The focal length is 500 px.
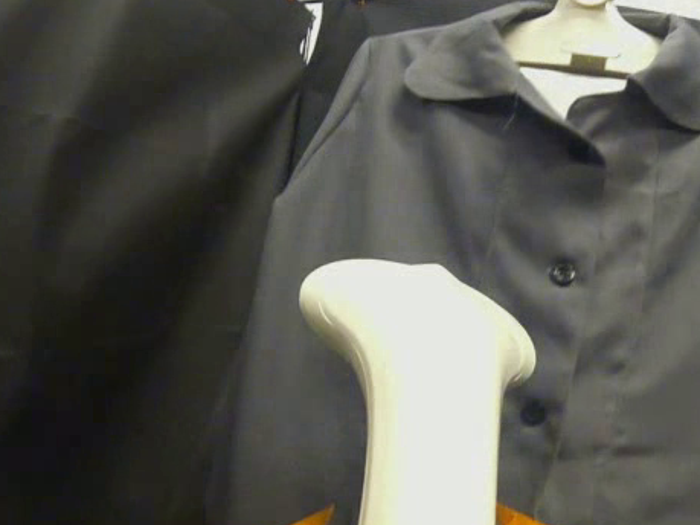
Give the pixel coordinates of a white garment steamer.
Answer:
[417,457]

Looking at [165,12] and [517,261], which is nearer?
[517,261]

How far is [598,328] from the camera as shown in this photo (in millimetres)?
277

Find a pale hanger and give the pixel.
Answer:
(584, 37)

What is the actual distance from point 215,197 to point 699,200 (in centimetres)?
95.9

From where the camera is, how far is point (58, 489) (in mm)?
687

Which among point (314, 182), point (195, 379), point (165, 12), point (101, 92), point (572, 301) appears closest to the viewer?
point (572, 301)

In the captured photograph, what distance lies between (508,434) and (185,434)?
0.93m

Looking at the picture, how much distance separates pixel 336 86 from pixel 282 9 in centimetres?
32.9

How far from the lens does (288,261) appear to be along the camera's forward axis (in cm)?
34.1

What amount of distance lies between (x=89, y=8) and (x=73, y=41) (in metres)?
0.08

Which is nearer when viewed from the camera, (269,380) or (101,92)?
(269,380)

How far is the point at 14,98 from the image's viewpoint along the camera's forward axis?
58.1 cm

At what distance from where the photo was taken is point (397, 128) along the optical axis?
1.218 feet

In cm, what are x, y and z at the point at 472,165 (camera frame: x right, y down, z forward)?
(8.4, -7.9, 33.8)

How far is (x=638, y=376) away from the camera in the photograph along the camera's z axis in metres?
0.26

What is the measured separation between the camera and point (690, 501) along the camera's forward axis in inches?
8.90

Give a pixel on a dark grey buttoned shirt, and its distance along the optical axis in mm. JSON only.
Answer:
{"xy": [642, 258], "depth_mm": 280}

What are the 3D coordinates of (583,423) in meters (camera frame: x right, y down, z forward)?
(0.140, 0.110, 0.263)

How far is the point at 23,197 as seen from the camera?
611 mm
